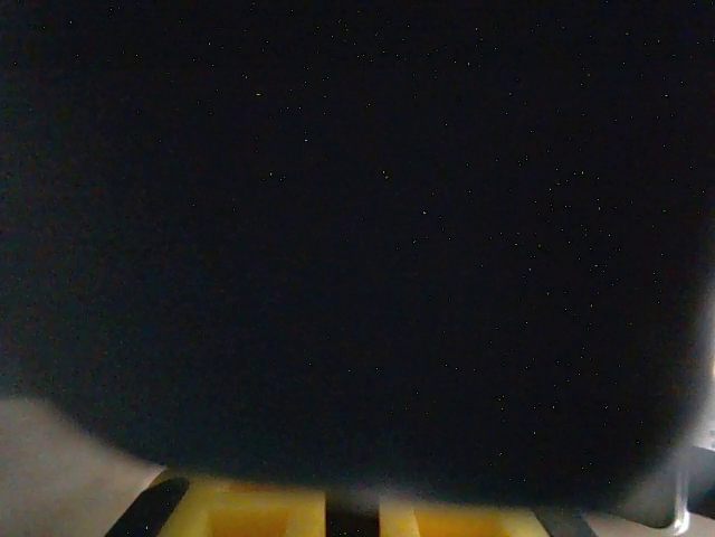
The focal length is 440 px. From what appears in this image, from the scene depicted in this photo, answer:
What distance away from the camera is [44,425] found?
7.1 centimetres

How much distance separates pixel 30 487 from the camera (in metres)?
0.068

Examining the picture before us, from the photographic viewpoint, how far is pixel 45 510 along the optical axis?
0.070 m

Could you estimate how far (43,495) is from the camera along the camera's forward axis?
0.070 meters

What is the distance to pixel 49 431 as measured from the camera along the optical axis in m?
0.072

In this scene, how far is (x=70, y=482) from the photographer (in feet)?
0.245

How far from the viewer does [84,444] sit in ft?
0.254

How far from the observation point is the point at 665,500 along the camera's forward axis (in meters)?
0.153
